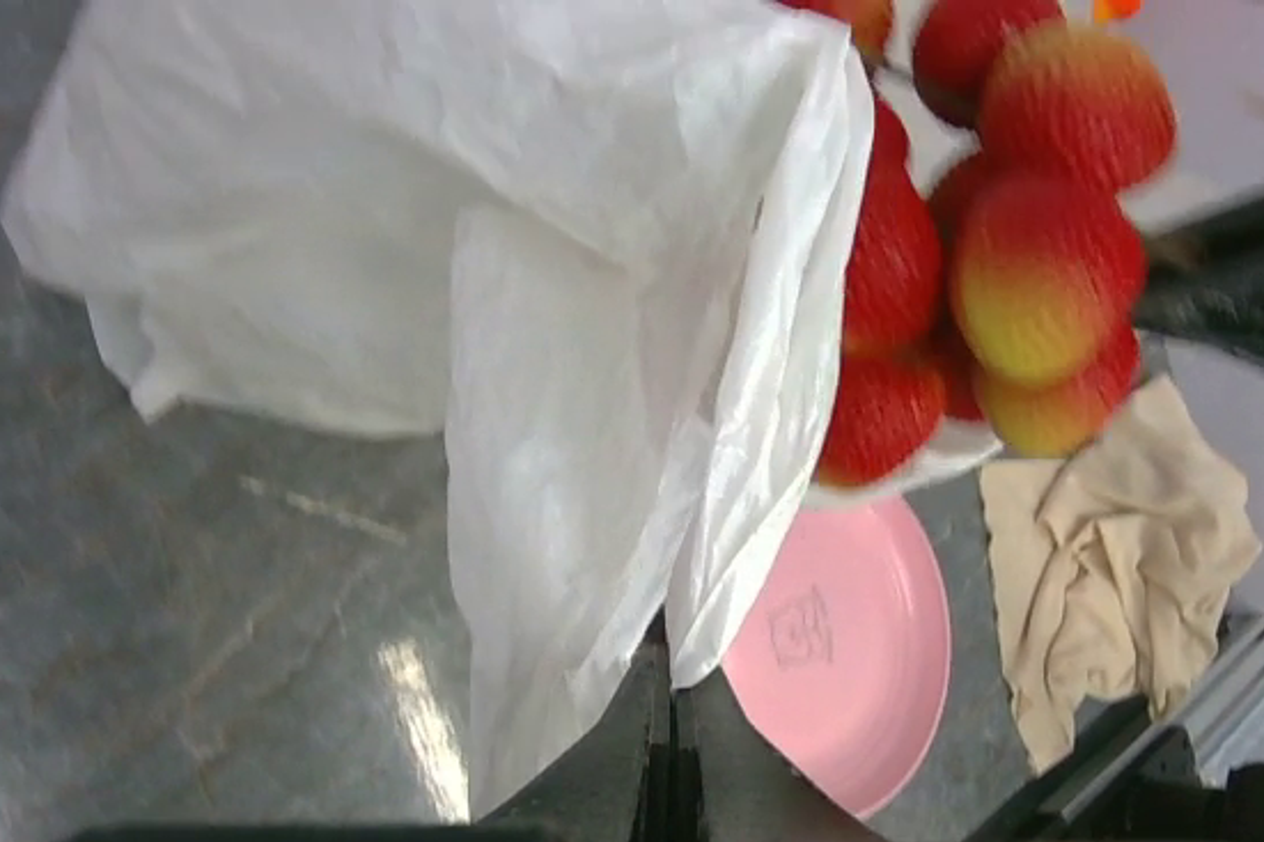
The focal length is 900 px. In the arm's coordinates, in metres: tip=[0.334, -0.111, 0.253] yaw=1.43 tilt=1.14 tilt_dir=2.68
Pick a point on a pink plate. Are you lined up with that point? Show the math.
Pink plate: pixel (838, 664)
Where the gripper would land if lowered straight down: (333, 689)
Offset right in the image ~ 0.272 m
Offset up in the image ~ 0.014 m
Image right, in the arm's axes = (cos(yaw), sin(yaw)) = (cos(1.43), sin(1.43)) = (0.140, 0.990)
Image up, in the arm's axes = (-sin(yaw), cos(yaw)) = (-0.990, 0.140)
Move = offset right * image right + offset up * image up = 0.272 * (0.140, 0.990) + 0.014 * (-0.990, 0.140) = (0.024, 0.271) m
Target = tip + move = (0.334, -0.111) + (0.024, 0.271) = (0.358, 0.160) m
Length of the move = sqrt(0.024**2 + 0.271**2) = 0.272 m
Lined up (within 0.02 m)? 0.272 >= 0.02, so no
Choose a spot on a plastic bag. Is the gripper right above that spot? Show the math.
Plastic bag: pixel (542, 228)
Where the gripper would land if lowered straight down: (333, 689)
Offset right in the image ~ -0.023 m (as if seen from straight overhead; perspective puts the point's pixel right of the landing spot)
Offset up in the image ~ 0.075 m
Image right, in the arm's axes = (cos(yaw), sin(yaw)) = (cos(1.43), sin(1.43)) = (0.140, 0.990)
Image up, in the arm's axes = (-sin(yaw), cos(yaw)) = (-0.990, 0.140)
Move = offset right * image right + offset up * image up = -0.023 * (0.140, 0.990) + 0.075 * (-0.990, 0.140) = (-0.077, -0.012) m
Target = tip + move = (0.334, -0.111) + (-0.077, -0.012) = (0.257, -0.123) m
Length of the move = sqrt((-0.077)**2 + (-0.012)**2) = 0.078 m
Lined up (within 0.02 m)? 0.078 >= 0.02, so no
